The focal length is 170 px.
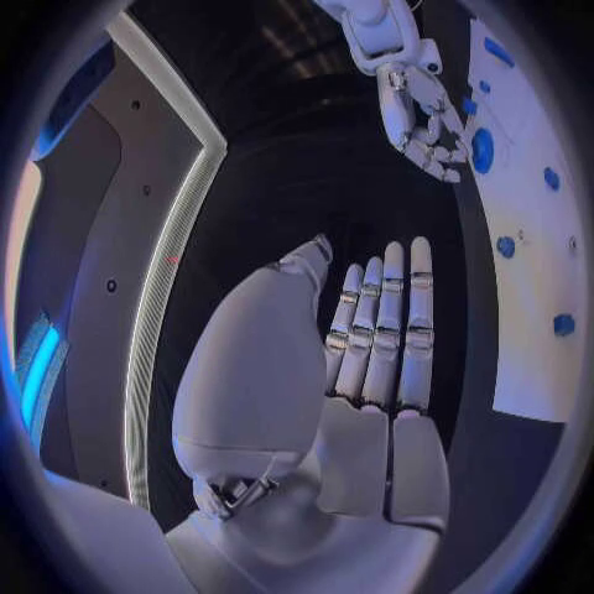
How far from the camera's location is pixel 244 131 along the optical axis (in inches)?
45.09

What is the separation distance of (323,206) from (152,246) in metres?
1.295

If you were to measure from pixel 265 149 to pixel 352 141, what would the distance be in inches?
24.71

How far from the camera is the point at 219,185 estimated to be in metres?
1.148

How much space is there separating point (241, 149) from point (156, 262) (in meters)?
1.037

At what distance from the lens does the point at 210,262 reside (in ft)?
3.047

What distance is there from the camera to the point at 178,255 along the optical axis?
113.7cm

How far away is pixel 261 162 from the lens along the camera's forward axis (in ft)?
3.233

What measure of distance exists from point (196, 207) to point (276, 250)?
981mm

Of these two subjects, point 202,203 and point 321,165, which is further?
point 202,203

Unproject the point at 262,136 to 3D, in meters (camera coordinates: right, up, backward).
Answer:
(-0.288, 1.027, -1.088)

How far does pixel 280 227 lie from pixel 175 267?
3.211 ft

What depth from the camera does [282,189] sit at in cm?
83.7

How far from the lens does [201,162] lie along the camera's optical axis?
1150mm

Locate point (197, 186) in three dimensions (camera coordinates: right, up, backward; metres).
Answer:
(-0.877, 0.763, -1.165)

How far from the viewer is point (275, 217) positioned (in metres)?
0.808

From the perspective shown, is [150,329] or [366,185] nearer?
[366,185]

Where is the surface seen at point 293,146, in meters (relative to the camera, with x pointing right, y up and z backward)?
(-0.032, 0.767, -0.903)

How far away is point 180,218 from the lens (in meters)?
1.119

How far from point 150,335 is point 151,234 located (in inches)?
25.21
